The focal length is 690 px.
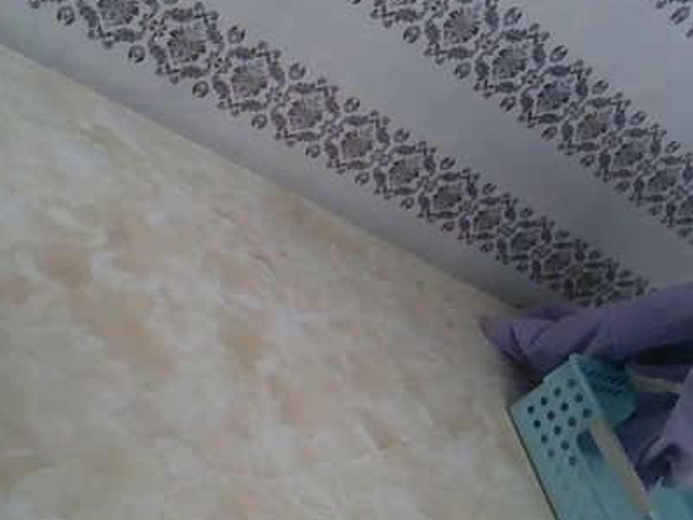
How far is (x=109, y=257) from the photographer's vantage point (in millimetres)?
440

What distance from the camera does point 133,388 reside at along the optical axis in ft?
1.265

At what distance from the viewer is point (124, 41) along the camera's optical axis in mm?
537

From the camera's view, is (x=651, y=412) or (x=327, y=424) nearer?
(x=327, y=424)

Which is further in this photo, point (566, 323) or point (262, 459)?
point (566, 323)

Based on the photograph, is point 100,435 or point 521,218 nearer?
point 100,435

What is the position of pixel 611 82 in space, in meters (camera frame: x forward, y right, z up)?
(0.649, 0.232, 0.155)

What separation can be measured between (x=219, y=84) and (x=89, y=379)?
0.301 metres

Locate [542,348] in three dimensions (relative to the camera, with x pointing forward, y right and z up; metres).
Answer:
(0.701, 0.192, -0.089)

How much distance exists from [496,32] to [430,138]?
10.7 cm

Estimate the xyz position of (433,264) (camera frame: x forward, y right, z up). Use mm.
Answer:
(759, 92, -6)

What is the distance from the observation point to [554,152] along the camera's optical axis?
0.692m

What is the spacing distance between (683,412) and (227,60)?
0.461 meters

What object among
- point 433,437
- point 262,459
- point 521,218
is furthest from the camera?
point 521,218

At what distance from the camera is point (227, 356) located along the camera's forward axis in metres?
0.455

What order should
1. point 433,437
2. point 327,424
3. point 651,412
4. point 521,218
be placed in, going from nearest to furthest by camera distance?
point 327,424, point 433,437, point 651,412, point 521,218

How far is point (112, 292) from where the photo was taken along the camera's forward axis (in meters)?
0.423

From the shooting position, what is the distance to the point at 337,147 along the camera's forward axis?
0.644m

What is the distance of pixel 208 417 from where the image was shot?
409 millimetres

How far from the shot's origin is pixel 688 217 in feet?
2.582

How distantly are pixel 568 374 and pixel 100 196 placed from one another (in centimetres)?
41.5

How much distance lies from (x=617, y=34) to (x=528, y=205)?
0.182 meters

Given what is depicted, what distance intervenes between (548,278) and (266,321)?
1.409ft
